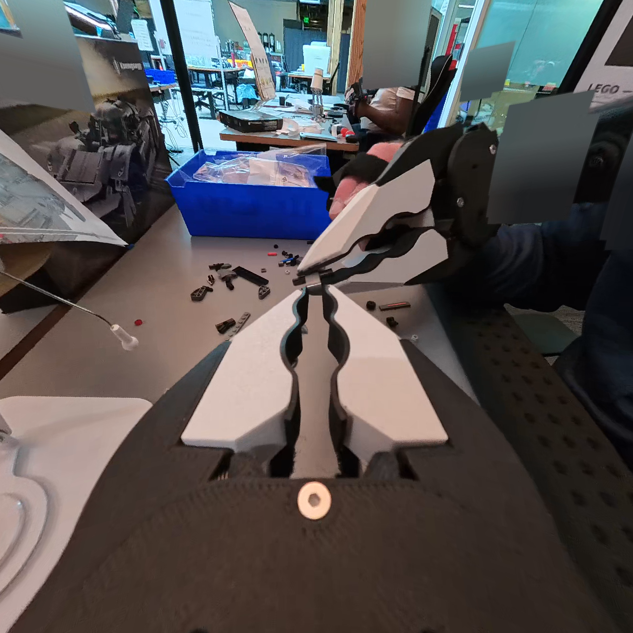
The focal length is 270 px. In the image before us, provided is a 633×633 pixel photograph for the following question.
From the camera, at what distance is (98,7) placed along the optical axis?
14.008 feet

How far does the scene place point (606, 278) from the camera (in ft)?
0.877

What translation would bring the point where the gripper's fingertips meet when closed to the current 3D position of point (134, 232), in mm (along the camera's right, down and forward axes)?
(-330, -137, 328)

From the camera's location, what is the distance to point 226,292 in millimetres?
395

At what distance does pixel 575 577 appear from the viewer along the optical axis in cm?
4.3

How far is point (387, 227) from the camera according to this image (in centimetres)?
19.5

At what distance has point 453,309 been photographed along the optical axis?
0.365m

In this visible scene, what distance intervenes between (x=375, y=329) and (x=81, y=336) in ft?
1.235

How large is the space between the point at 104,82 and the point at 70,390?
44.3 cm

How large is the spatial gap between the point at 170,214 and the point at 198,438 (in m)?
0.638

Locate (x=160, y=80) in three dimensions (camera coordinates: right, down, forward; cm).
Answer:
(-167.9, -254.1, 285.6)

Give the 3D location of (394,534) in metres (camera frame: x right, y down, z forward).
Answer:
(0.013, 0.037, 0.045)

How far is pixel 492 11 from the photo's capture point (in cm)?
329.8

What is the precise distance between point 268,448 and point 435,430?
43 mm

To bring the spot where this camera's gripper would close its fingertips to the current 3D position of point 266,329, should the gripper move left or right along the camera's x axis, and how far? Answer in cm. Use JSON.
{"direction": "left", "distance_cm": 1.9}

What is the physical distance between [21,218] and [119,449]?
17.1 centimetres

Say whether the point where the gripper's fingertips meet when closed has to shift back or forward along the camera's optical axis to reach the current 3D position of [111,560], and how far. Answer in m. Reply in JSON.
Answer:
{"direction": "back", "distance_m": 0.110}

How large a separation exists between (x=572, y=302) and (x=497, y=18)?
5121 millimetres

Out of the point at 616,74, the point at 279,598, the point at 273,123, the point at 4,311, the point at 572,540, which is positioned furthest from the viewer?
the point at 273,123

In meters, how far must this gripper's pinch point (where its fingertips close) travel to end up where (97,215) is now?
0.431

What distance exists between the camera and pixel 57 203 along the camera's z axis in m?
0.190

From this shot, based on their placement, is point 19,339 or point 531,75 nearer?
point 19,339

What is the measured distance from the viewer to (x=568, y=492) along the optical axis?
20.9 centimetres

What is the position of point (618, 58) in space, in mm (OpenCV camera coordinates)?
(506, -433, 446)

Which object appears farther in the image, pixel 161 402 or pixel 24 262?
pixel 24 262

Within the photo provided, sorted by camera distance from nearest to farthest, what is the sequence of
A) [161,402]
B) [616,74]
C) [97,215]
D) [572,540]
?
[161,402]
[572,540]
[97,215]
[616,74]

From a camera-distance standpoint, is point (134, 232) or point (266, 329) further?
point (134, 232)
